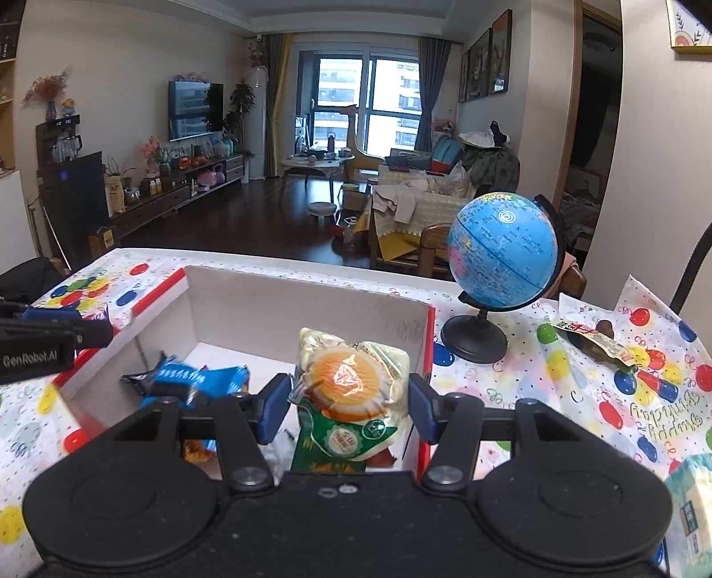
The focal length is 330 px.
Operator: Estimate the camera's range to the surface at (584, 182).
Robot: It's 3.75 m away.
Operator: how far apart the surface at (106, 356) and the surface at (489, 414)
Robot: Approximately 0.30 m.
Operator: Does the gap between the lens and the surface at (380, 234) exceed 1 m?
Robot: Yes
Operator: When you look at this photo, can you tell me which of the two, the surface at (229, 55) or the surface at (106, 356), is positioned farther away from the camera that took it?
Robot: The surface at (229, 55) is more distant.
